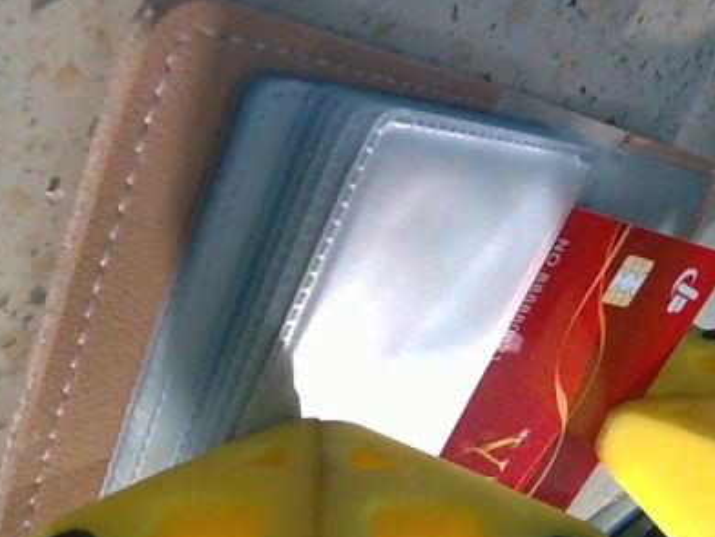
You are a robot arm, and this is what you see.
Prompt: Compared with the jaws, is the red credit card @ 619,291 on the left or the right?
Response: It's right for the red credit card @ 619,291.

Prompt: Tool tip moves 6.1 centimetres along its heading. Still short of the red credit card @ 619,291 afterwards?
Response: No.

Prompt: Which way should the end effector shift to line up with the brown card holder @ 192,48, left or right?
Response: My answer: left.

